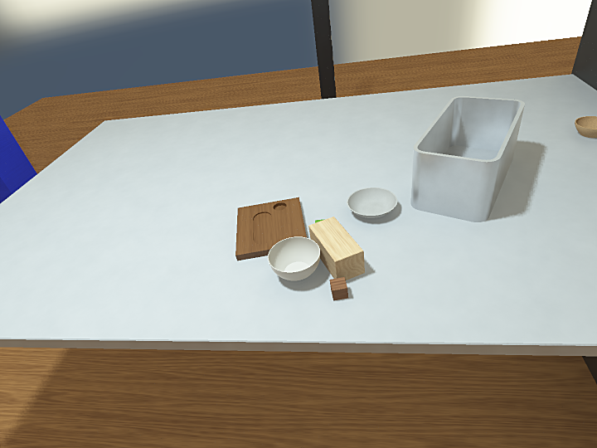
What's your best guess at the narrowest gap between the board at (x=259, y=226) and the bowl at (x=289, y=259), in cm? about 2.5 centimeters
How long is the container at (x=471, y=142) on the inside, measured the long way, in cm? about 31.3 centimeters
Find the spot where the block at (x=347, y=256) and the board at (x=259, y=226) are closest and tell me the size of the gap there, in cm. about 0.7 centimeters
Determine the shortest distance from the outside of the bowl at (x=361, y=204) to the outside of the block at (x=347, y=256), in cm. about 6.8 centimeters
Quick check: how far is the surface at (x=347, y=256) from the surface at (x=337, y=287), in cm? about 6.0 centimeters
